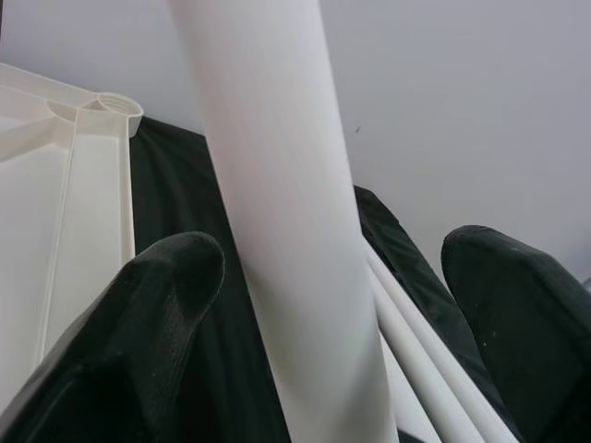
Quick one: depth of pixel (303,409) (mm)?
96
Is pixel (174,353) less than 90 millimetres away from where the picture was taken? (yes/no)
Yes.
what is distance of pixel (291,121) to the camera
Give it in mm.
81
